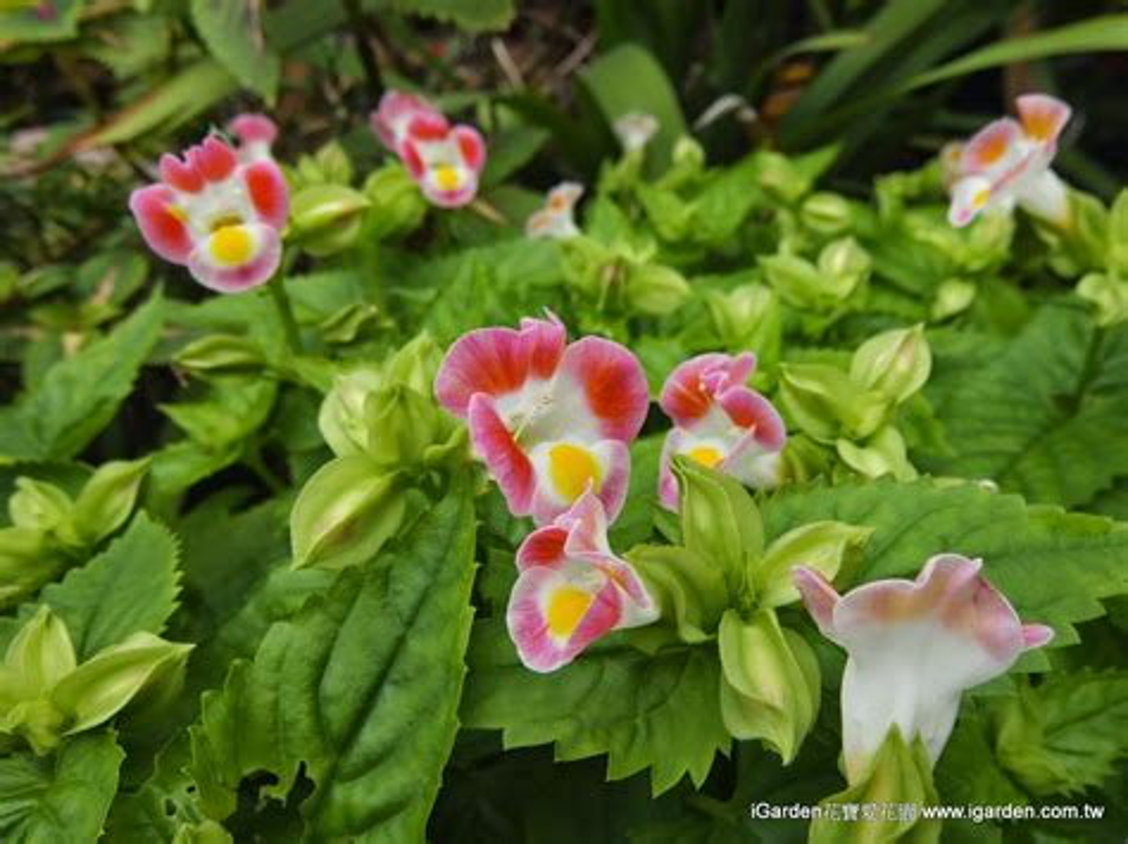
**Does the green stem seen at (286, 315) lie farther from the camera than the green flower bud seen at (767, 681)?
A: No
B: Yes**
B

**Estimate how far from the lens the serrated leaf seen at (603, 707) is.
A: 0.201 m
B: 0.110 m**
A

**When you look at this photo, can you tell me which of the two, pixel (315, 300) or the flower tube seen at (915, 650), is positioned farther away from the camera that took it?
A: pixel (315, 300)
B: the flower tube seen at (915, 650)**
A

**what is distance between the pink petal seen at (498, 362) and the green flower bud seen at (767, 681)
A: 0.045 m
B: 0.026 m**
A

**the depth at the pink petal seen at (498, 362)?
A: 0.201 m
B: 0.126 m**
A

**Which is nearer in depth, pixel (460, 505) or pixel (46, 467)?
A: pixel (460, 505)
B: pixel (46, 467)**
A

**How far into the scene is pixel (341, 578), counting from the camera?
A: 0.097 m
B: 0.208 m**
B

